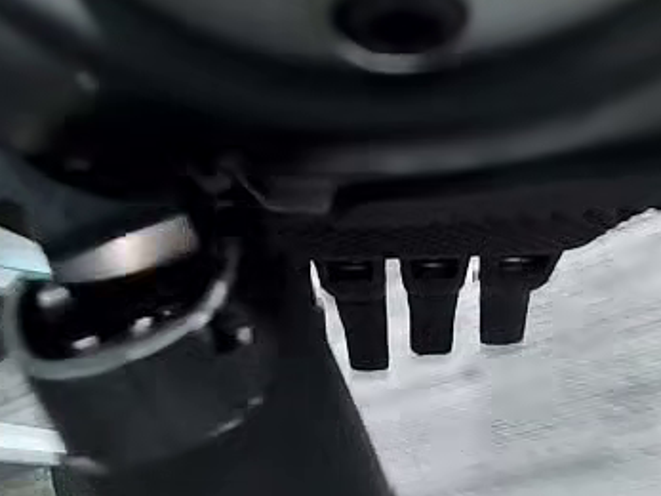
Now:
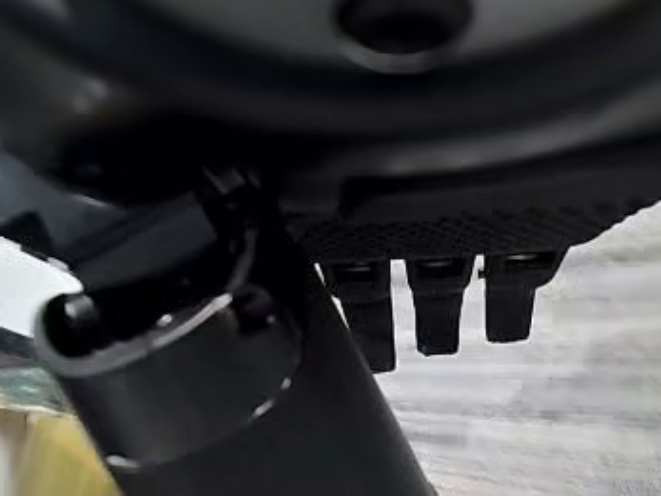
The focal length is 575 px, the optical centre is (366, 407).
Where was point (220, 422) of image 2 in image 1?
on the gripper
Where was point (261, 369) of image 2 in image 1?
on the gripper
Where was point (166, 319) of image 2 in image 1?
on the gripper
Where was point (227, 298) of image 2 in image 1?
moved
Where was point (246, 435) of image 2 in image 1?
on the gripper
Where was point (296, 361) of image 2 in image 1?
on the gripper
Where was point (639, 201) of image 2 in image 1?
on the gripper
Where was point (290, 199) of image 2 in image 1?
on the gripper
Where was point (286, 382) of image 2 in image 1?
on the gripper
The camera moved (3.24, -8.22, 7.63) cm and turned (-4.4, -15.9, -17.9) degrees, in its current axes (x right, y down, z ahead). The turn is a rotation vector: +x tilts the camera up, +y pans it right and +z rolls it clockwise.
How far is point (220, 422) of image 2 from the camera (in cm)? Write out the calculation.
In image 1: it moves with the camera, so can't triangulate
Depth by eye ≈ 6.0 cm
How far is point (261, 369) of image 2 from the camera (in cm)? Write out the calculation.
In image 1: it moves with the camera, so can't triangulate
Depth by eye ≈ 6.0 cm
